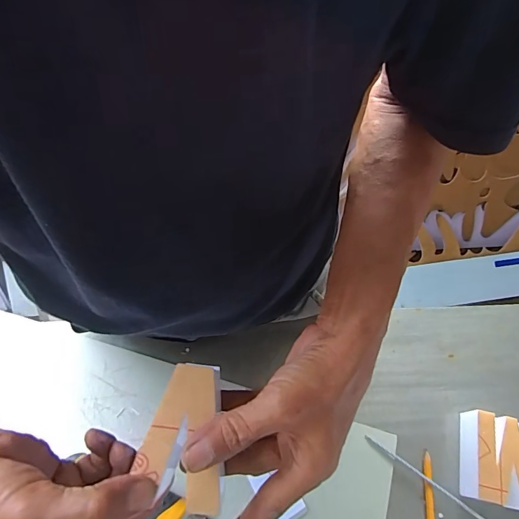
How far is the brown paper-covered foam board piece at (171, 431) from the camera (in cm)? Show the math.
Edge pixels: (198, 364), (187, 513)
True size ~ 9.2 cm
Size in pixels = sqrt((198 - 187)**2 + (513 - 364)**2) = 149 px
Focal length ~ 390 px
Depth = focal length * true size / size in pixels = 390 * 9.2 / 149 = 24.1 cm
